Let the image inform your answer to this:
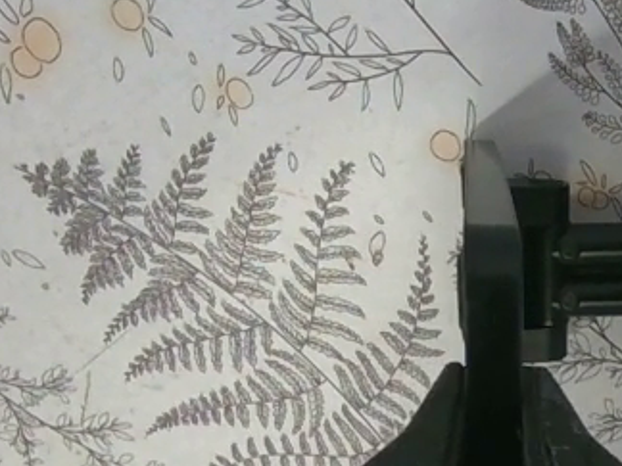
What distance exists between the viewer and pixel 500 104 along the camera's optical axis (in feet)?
0.708

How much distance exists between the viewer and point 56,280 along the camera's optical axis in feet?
0.836

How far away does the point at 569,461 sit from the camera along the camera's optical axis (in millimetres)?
90

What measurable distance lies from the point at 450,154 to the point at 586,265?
1.85 inches

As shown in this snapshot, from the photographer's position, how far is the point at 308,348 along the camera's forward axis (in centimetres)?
24.4

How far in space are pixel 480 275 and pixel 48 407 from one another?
18.8cm

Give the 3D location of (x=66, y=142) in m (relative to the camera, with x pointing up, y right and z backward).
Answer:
(0.024, -0.063, -0.244)

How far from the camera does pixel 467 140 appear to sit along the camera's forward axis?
21.9 centimetres

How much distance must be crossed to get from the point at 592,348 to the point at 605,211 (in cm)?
4.0

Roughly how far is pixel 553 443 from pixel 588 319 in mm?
136

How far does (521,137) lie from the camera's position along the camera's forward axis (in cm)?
21.7

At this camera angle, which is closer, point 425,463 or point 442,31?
point 425,463

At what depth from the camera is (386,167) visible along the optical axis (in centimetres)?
22.7

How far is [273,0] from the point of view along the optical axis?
0.732 ft

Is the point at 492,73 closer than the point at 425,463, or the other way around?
the point at 425,463

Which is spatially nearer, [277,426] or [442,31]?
[442,31]

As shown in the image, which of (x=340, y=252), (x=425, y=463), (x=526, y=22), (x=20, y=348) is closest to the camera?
(x=425, y=463)

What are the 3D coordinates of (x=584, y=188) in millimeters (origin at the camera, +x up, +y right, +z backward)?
(12, 73, -216)

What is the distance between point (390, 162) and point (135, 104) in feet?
0.226

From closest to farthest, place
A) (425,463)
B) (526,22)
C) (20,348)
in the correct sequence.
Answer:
(425,463), (526,22), (20,348)

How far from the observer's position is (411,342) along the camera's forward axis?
0.237 metres

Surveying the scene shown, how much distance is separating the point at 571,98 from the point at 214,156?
0.097 metres

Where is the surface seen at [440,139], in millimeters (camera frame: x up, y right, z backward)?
(25, 35, -221)
